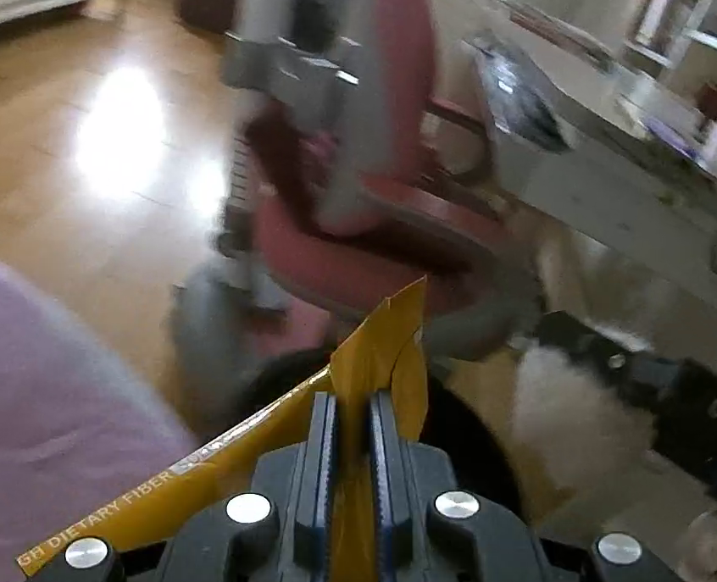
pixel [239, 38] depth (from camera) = 68.7 centimeters
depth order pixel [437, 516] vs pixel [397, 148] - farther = pixel [397, 148]
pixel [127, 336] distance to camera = 96.0 centimeters
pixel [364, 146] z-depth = 57.5 centimeters
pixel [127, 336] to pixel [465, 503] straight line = 100.3 centimeters
